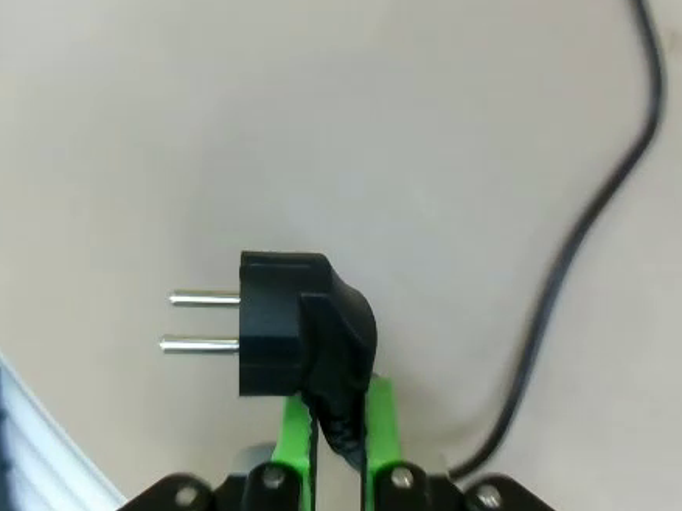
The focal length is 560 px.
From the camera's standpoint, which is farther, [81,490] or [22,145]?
[81,490]

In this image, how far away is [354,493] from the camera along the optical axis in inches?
9.44

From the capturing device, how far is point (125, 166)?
0.835 ft

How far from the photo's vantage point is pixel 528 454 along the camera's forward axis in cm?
23.7

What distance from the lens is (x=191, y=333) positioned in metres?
0.25

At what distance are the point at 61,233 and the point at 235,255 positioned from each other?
9.2 centimetres

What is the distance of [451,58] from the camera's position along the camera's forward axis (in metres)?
0.25

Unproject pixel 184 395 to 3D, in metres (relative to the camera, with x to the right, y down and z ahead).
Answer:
(-0.072, 0.065, 0.247)

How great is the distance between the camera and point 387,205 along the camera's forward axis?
247 mm

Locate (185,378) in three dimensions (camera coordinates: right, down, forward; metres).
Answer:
(-0.071, 0.056, 0.247)

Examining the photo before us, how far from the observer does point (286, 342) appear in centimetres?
12.0

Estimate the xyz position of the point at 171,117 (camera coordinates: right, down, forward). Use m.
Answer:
(-0.080, -0.066, 0.255)

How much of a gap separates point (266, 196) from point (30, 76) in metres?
0.15

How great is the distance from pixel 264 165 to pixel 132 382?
0.12m

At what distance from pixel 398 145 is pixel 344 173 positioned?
28 mm

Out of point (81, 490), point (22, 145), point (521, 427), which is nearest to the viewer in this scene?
point (521, 427)

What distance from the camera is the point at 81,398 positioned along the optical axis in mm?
250

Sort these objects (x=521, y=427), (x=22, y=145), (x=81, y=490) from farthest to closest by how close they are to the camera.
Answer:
(x=81, y=490), (x=22, y=145), (x=521, y=427)

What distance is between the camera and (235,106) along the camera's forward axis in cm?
25.3

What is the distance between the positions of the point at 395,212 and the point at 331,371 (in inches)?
5.21

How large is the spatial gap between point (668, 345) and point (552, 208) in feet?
0.29

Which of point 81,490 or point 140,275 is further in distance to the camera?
point 81,490
